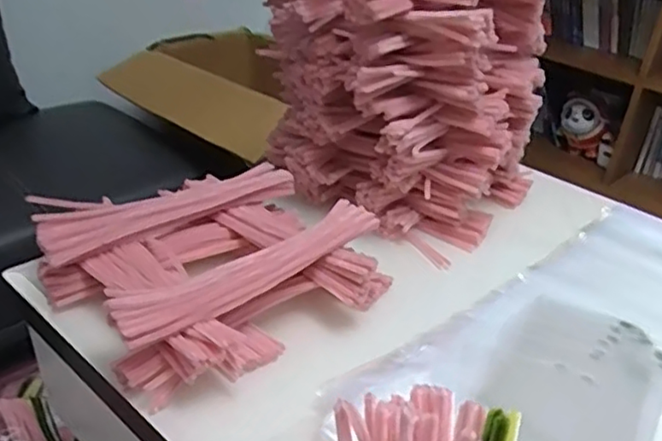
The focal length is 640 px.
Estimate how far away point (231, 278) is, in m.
0.615
